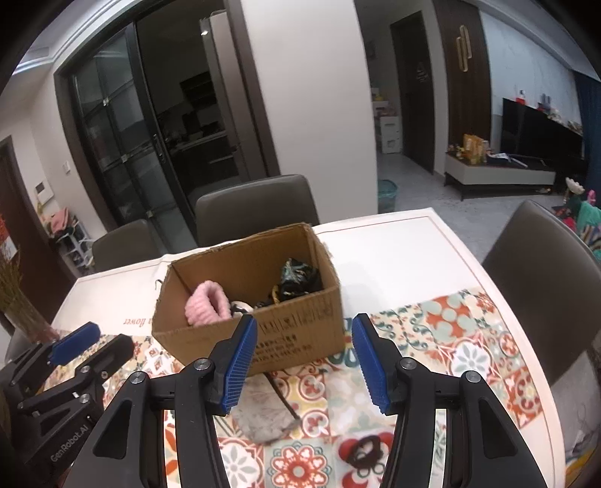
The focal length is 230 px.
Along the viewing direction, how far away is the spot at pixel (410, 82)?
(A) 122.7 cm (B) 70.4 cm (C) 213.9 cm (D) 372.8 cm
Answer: (C) 213.9 cm
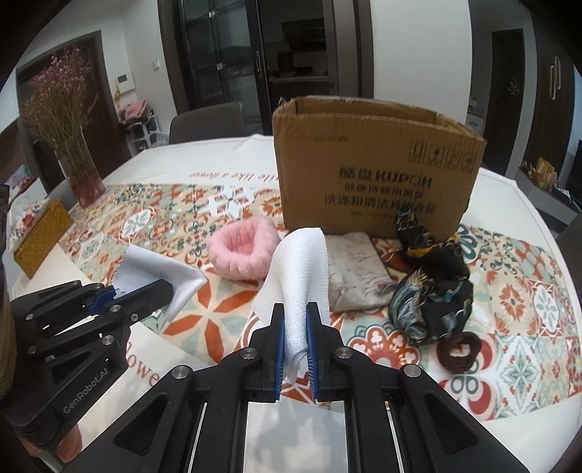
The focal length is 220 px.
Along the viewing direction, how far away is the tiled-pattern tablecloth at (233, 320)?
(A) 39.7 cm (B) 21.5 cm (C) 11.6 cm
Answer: (B) 21.5 cm
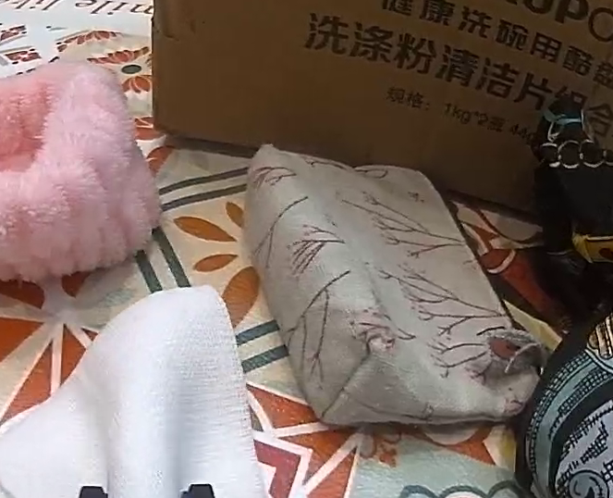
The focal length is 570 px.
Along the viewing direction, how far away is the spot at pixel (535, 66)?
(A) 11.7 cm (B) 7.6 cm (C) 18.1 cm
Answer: (C) 18.1 cm
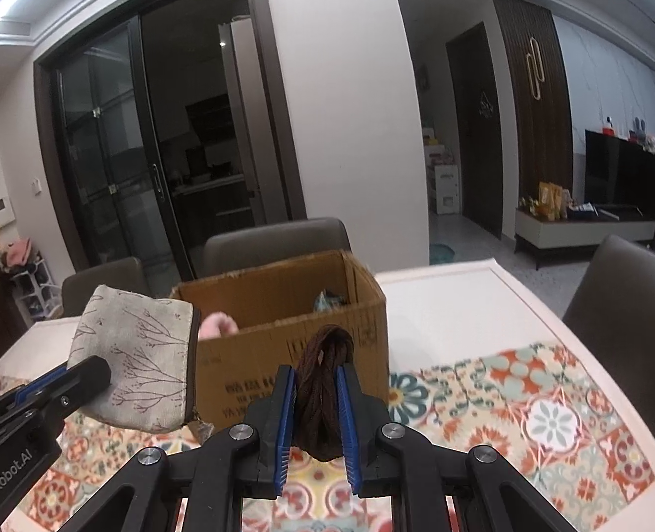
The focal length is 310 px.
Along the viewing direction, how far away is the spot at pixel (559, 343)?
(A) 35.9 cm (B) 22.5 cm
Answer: (A) 35.9 cm
